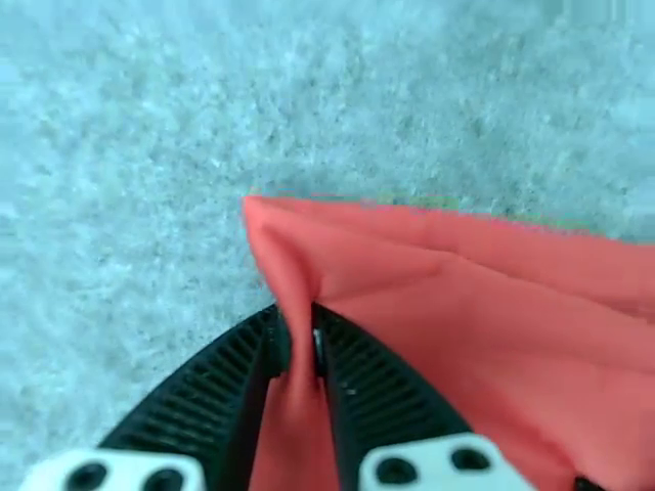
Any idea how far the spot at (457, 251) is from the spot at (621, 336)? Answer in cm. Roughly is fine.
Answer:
~6cm
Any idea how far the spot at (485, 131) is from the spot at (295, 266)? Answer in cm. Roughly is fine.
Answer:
~6cm
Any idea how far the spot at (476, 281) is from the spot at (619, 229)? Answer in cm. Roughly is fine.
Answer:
~5cm
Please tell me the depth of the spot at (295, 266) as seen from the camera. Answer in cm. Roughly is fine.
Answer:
Depth: 12cm.
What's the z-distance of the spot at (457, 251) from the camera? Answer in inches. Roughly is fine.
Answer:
That's 5in.
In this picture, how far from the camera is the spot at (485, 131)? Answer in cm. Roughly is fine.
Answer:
That's 13cm.
